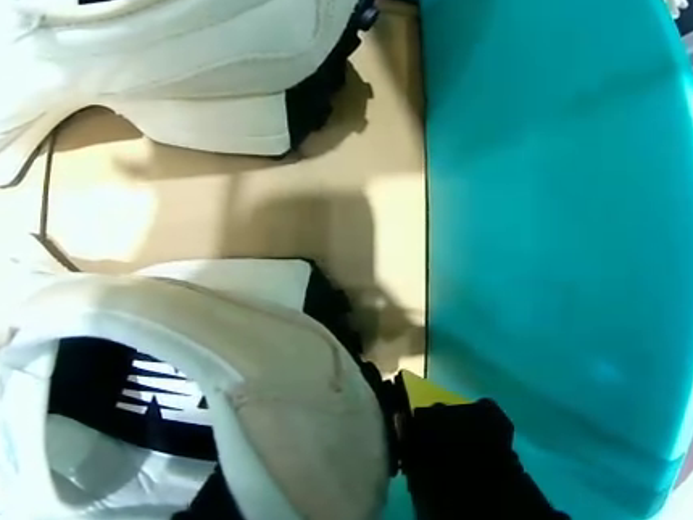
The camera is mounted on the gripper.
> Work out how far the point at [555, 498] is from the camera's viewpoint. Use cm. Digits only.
6.4
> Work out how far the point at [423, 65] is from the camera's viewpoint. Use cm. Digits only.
16.1
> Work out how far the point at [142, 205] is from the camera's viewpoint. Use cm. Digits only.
14.3
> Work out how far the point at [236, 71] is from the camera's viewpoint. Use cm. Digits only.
9.1
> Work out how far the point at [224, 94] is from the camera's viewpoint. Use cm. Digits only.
10.3
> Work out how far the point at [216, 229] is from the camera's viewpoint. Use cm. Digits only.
14.9
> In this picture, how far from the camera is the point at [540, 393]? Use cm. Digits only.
7.9
